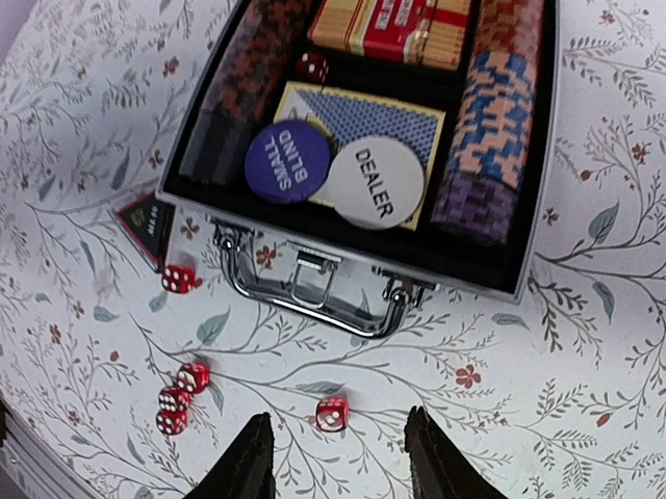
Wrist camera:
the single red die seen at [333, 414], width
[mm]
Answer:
18 mm.
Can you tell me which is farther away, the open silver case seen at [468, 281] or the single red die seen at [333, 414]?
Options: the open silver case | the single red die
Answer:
the single red die
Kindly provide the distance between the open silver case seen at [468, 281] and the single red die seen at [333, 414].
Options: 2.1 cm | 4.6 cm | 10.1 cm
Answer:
10.1 cm
